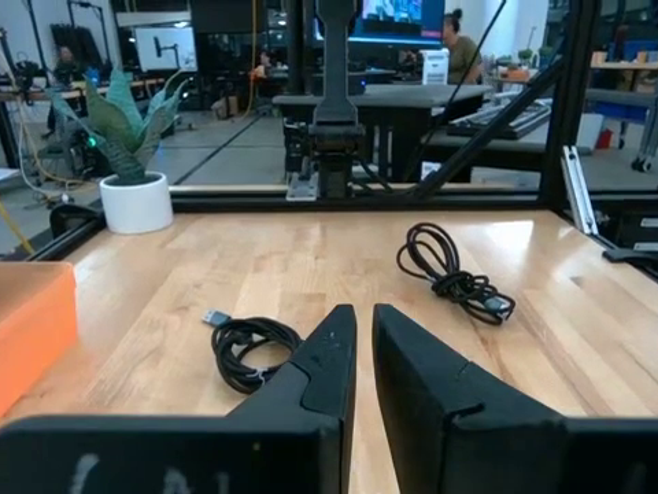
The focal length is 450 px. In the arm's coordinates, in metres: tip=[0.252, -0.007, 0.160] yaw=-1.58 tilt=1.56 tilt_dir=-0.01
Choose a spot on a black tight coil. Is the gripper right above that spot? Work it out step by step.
Black tight coil: pixel (251, 346)
Going straight down, the gripper lands: below the image
Error right in the image ≈ -0.075 m
Error up in the image ≈ 0.246 m
Image right, in the arm's axes = (cos(yaw), sin(yaw)) = (cos(-1.58), sin(-1.58)) = (-0.009, -1.000)
Image up, in the arm's axes = (-sin(yaw), cos(yaw)) = (1.000, -0.009)
Move = error right * image right + error up * image up = -0.075 * (-0.009, -1.000) + 0.246 * (1.000, -0.009) = (0.247, 0.073) m
Goal = tip + move = (0.252, -0.007) + (0.247, 0.073) = (0.499, 0.066) m
Distance to move = sqrt(0.247^2 + 0.073^2) = 0.258 m
Lined up (within 0.02 m)? 0.258 >= 0.02, so no
